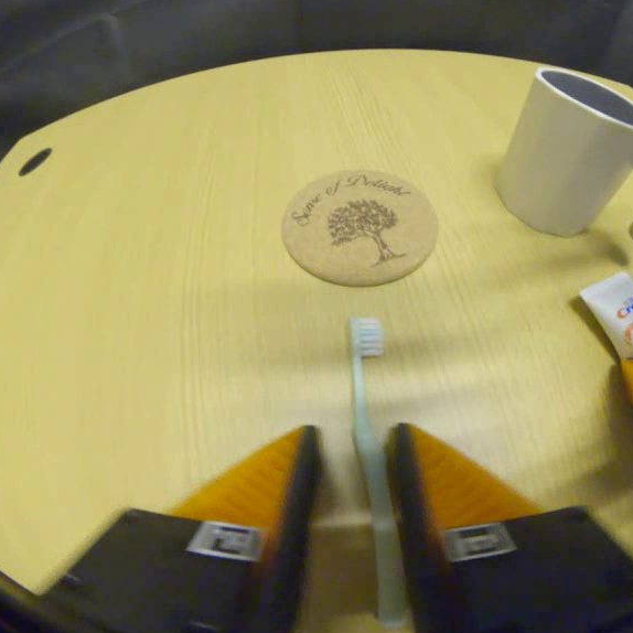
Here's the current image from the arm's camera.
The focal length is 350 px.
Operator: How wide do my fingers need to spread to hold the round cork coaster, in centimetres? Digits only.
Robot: 10.0
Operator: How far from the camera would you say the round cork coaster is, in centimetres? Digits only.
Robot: 22.2
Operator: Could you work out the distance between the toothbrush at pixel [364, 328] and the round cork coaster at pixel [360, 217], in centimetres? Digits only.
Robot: 8.5
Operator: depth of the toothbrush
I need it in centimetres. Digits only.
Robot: 18.5
